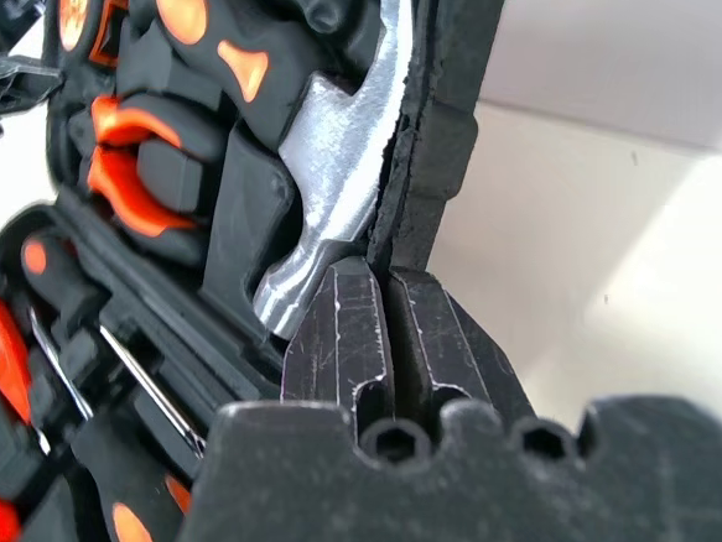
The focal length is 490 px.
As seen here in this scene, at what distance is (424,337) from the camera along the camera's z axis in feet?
0.230

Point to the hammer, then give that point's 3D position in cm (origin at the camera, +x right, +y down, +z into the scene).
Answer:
(334, 178), at (-0.5, -1.9, 10.1)

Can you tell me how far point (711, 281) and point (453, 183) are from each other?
0.251ft

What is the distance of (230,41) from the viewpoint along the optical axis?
12.1cm

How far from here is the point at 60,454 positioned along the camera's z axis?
6.70 inches

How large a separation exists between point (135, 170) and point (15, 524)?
0.436 feet

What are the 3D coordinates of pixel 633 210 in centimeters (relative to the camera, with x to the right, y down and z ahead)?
(7.6, -1.7, 14.0)

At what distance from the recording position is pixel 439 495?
4.4cm

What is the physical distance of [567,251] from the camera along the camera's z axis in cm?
14.2

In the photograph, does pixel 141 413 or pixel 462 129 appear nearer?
pixel 462 129

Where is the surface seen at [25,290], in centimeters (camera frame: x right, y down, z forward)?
(-15.9, 0.9, 22.6)

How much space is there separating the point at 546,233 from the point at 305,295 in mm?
79

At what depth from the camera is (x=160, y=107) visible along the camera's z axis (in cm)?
15.9

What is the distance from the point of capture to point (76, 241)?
0.686 ft

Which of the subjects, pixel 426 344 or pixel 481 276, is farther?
pixel 481 276

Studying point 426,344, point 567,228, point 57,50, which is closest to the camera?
point 426,344

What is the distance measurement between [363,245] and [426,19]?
0.141 ft

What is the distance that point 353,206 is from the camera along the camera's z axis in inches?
3.86
